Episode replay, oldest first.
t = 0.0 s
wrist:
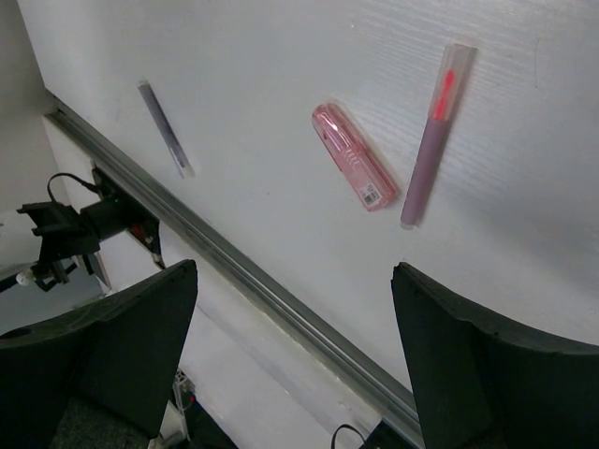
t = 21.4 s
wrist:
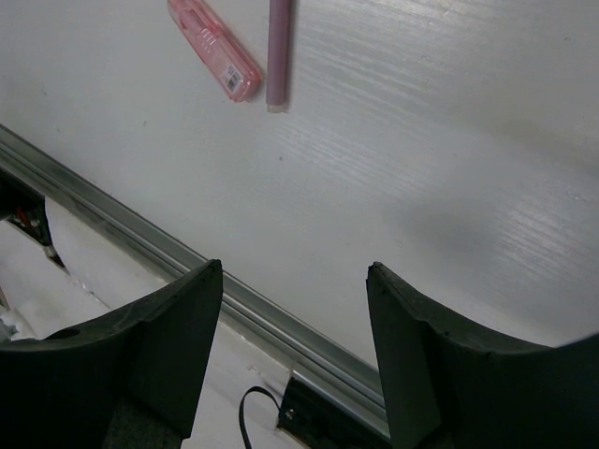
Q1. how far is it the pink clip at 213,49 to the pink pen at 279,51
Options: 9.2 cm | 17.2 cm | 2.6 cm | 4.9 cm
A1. 4.9 cm

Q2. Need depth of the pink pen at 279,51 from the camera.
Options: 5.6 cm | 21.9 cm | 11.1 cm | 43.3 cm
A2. 21.9 cm

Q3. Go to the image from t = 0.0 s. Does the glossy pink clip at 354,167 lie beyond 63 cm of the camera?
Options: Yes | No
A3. No

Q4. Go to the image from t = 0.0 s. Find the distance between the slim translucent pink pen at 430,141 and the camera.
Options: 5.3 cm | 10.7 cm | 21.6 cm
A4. 21.6 cm

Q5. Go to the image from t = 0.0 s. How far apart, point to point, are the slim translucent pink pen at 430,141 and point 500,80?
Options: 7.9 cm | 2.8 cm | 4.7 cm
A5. 4.7 cm

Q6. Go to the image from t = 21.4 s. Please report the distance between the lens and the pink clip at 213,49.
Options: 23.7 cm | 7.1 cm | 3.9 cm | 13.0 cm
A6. 23.7 cm

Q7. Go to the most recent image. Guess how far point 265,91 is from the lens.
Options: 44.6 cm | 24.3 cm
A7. 24.3 cm

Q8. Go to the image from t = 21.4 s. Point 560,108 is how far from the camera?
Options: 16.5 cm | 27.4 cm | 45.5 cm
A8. 16.5 cm

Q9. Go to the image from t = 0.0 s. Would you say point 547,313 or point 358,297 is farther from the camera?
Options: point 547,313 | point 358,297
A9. point 358,297

